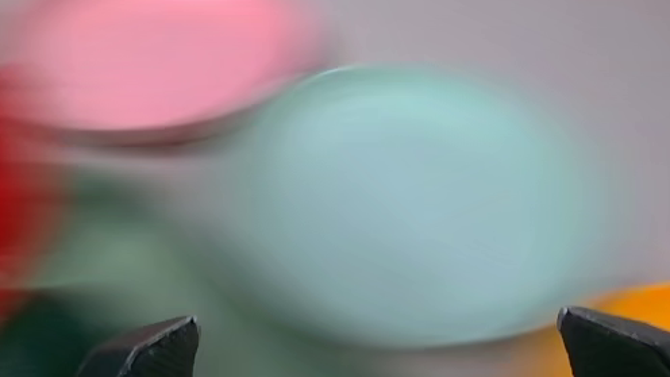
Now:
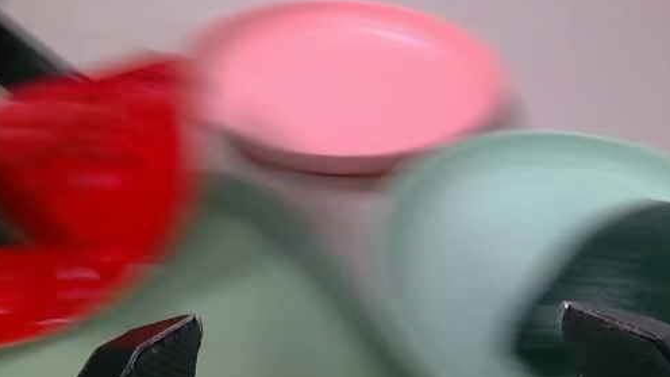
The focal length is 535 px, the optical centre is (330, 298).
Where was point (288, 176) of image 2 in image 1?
[122, 155]
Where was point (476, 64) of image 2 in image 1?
[270, 15]
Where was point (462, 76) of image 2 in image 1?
[260, 29]
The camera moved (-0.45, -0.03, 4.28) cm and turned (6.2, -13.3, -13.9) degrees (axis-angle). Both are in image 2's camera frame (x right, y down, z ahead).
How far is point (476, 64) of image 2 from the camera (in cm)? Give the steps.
Match in image 1: (270, 15)
Lens distortion: small
Without the rotation = (270, 15) rotated by (-6.2, 13.3, 13.9) degrees = (454, 90)
Disparity in y = 90 - 64 = 26 px
Pixels from centre = 90 - 298 = -208 px
Depth = (focal length * move down - pixels from centre * move ahead) / disparity = (535 * (-0.03) - (-208) * 4.28) / 26 = (-16.05 - (-890.24)) / 26 = 874.19 / 26 = 33.6 cm
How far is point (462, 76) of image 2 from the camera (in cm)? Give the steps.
Match in image 1: (260, 29)
Lens distortion: small
Without the rotation = (260, 29) rotated by (-6.2, 13.3, 13.9) degrees = (442, 102)
Disparity in y = 102 - 76 = 26 px
Pixels from centre = 102 - 298 = -196 px
Depth = (focal length * move down - pixels from centre * move ahead) / disparity = (535 * (-0.03) - (-196) * 4.28) / 26 = (-16.05 - (-838.88)) / 26 = 822.83 / 26 = 31.6 cm
